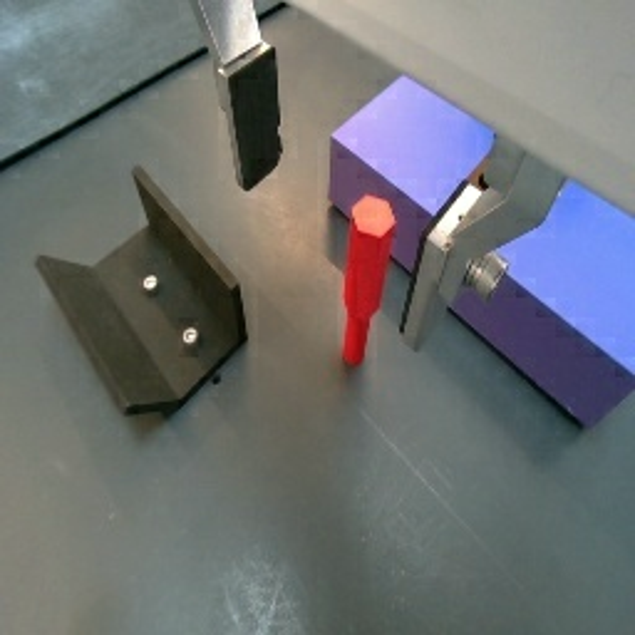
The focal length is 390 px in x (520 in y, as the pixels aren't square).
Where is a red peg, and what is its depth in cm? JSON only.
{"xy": [370, 234], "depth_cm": 18.7}
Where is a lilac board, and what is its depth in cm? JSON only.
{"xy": [564, 308], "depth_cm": 22.5}
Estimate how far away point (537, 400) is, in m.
0.26
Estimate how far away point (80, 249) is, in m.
0.31
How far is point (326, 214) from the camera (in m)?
0.33
